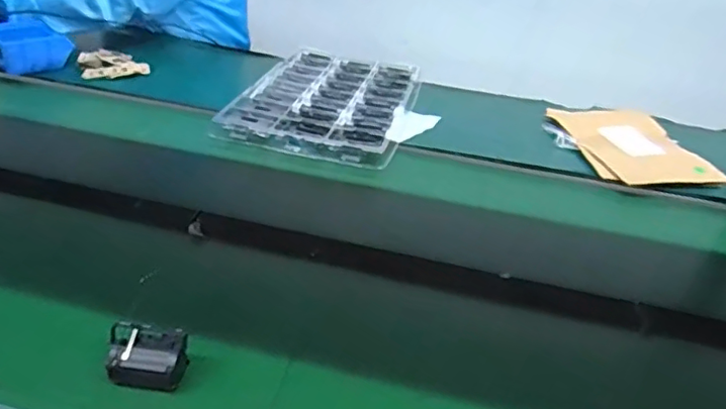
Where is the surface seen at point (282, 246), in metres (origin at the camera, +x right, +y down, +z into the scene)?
(-0.100, 0.053, 0.725)

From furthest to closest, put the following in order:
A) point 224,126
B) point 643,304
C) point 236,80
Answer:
1. point 236,80
2. point 224,126
3. point 643,304

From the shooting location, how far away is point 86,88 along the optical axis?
3.366 feet

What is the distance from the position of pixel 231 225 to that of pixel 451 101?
572 mm

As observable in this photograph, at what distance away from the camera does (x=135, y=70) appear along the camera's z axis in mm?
1060

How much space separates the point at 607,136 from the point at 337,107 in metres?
0.482

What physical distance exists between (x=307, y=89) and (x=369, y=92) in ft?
0.399

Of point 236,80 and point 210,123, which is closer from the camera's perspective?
point 210,123

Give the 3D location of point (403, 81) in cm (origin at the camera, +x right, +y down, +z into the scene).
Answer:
(8.4, -25.4, 121.1)

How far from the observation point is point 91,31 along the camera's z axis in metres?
1.115

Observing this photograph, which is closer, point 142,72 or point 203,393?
point 203,393

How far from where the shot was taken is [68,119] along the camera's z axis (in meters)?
1.017

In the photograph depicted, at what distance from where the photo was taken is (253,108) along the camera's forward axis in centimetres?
99.5

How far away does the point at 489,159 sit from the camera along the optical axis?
3.187 ft

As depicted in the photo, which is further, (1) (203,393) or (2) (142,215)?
(2) (142,215)

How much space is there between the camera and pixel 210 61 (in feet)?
4.251

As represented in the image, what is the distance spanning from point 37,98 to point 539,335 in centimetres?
91.5

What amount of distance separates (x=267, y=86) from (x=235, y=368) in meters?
0.641

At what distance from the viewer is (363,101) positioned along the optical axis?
43.09 inches

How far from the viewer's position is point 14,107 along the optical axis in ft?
3.322

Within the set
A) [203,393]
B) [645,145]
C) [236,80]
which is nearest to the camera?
[203,393]

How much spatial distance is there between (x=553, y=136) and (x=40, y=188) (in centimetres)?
83.4

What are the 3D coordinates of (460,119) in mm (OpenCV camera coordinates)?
(178, -156, 1081)
